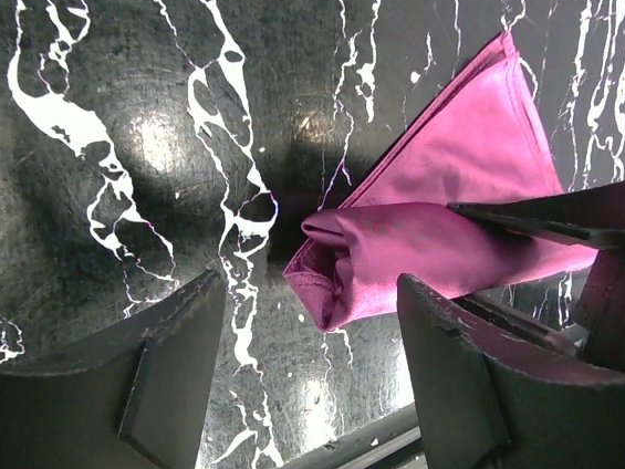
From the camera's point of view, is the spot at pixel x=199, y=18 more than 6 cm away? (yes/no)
yes

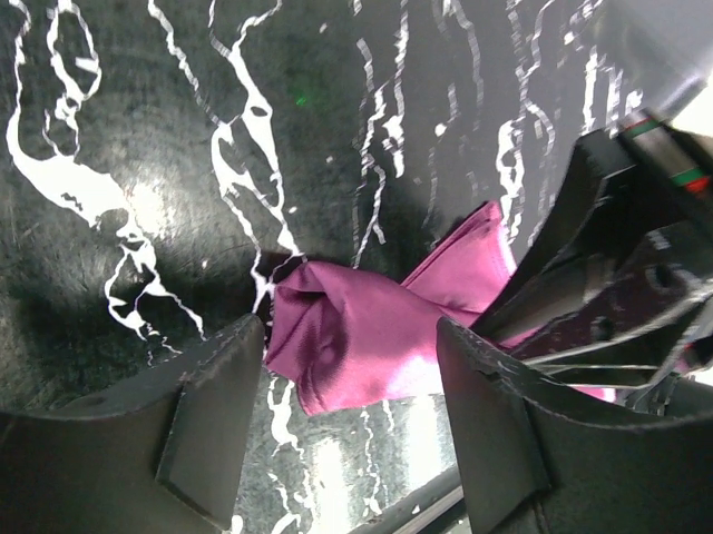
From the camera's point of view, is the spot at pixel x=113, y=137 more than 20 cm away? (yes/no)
no

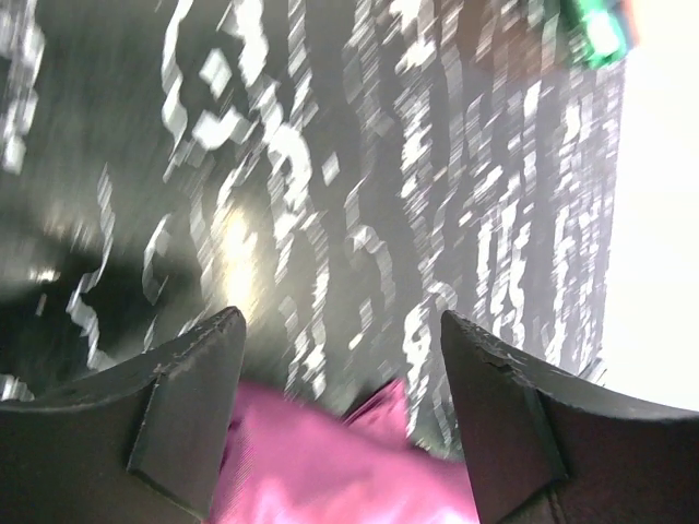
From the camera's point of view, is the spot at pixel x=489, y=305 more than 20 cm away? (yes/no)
yes

